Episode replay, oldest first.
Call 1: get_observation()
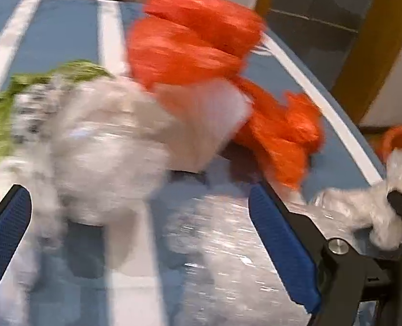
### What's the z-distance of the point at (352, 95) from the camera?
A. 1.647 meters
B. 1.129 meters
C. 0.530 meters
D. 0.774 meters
A

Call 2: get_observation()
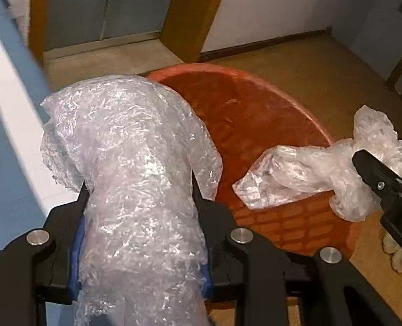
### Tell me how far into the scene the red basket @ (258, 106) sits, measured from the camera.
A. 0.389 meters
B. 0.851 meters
A

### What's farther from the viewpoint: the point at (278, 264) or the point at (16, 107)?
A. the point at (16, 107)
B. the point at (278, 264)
A

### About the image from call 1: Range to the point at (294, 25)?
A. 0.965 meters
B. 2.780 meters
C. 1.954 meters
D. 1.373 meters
D

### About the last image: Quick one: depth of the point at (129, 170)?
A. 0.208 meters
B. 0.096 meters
B

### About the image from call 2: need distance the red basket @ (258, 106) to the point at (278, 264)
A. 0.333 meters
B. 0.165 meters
A

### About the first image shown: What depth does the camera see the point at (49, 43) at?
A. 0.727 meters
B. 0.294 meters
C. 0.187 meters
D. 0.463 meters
B

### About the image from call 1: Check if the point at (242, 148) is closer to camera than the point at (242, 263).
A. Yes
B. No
B

